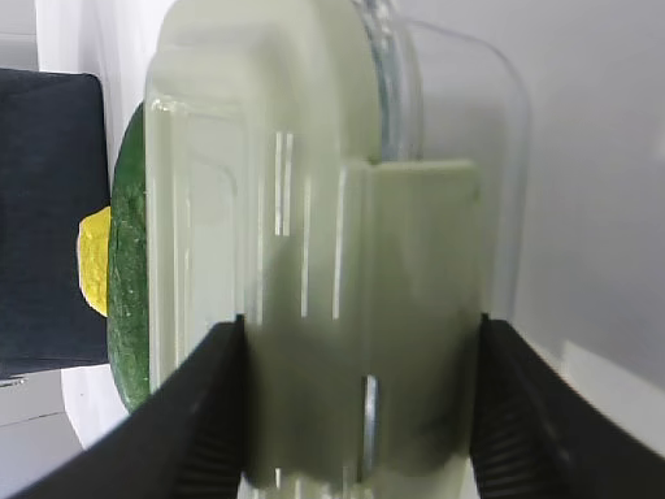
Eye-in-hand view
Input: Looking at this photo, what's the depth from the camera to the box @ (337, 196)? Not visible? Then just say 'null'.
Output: Estimated at 91 millimeters.
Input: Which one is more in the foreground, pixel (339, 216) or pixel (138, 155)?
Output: Pixel (339, 216), by the look of it.
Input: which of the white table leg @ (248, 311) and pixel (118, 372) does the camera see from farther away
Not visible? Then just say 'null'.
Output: null
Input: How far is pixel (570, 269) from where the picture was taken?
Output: The depth is 131 millimeters.
